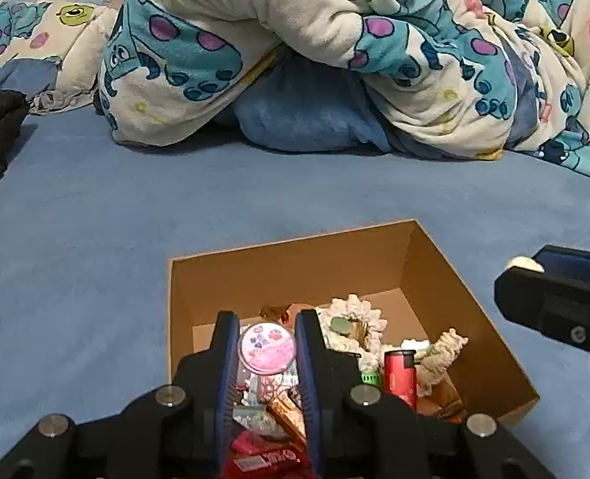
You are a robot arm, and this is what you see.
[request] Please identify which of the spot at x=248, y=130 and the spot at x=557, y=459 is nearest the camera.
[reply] spot at x=557, y=459
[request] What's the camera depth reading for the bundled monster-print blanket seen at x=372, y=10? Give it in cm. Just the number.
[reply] 44.3
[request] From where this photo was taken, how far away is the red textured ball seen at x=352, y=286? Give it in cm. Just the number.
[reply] Red textured ball not visible.
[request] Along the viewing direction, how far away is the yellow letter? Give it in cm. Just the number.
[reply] Can't see any yellow letter.
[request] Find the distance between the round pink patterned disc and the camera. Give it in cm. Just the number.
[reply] 11.6
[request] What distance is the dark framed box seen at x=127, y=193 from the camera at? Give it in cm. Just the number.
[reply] No dark framed box in view.
